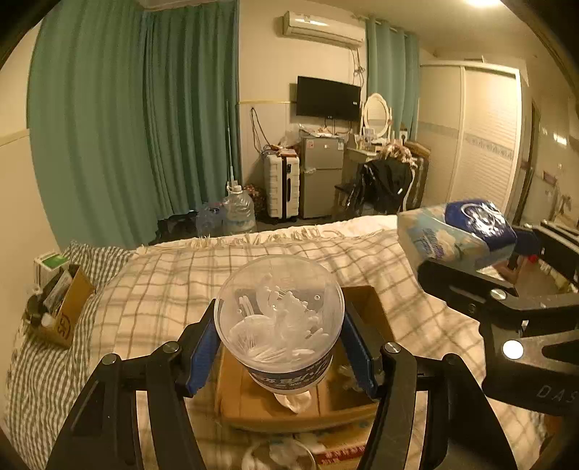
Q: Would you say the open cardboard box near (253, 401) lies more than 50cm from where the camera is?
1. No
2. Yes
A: 1
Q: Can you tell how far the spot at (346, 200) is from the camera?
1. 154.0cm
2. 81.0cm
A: 1
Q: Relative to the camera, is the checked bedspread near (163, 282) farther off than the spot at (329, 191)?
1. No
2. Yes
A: 1
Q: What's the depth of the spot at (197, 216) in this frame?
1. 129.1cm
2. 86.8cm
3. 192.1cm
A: 3
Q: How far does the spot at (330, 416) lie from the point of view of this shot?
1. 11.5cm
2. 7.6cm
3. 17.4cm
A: 3
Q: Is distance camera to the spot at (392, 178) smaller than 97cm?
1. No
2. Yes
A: 1
